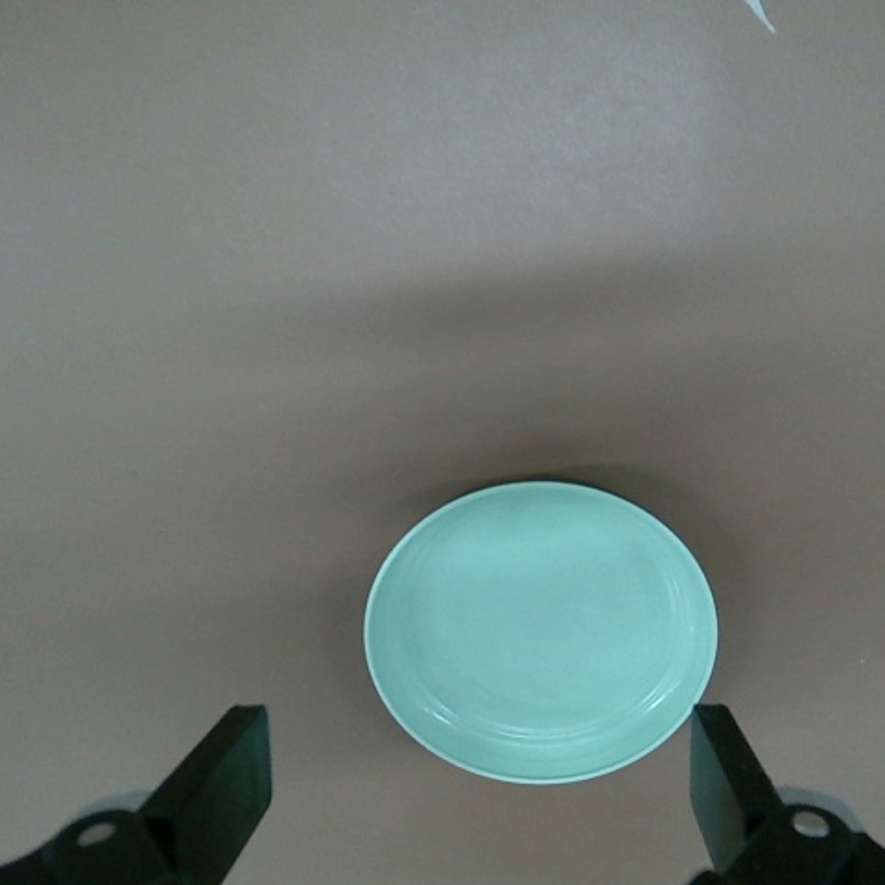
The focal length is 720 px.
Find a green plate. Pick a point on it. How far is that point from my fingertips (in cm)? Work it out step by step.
Where the fingertips would meet: pixel (482, 720), depth ≈ 16.4 cm
Green plate: pixel (544, 622), depth ≈ 41.9 cm
Ahead = object depth - fingertip depth = 41.9 - 16.4 = 25.5 cm
Right of the fingertips ≈ 2.1 cm
Down from the fingertips ≈ 3.8 cm
Distance = sqrt(ahead^2 + right^2 + down^2) = sqrt(25.5^2 + 2.1^2 + 3.8^2) = 25.9 cm
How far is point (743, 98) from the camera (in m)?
0.334
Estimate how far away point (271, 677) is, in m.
0.438
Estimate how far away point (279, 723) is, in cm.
44.9
